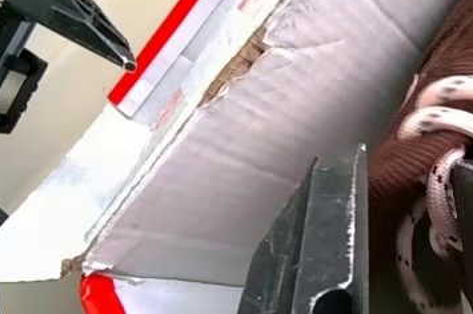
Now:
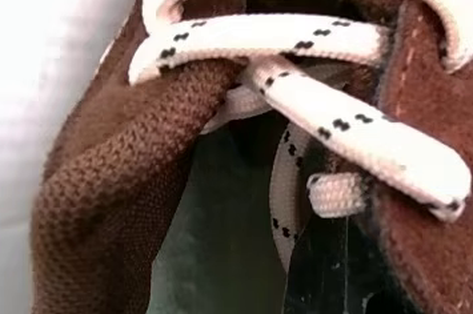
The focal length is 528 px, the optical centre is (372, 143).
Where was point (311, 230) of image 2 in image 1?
on the gripper
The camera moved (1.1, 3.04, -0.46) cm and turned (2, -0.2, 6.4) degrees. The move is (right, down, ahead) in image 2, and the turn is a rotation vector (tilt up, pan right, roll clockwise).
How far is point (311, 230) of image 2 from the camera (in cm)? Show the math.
Same point in image 1: it moves with the camera, so can't triangulate
Depth ≈ 6.6 cm
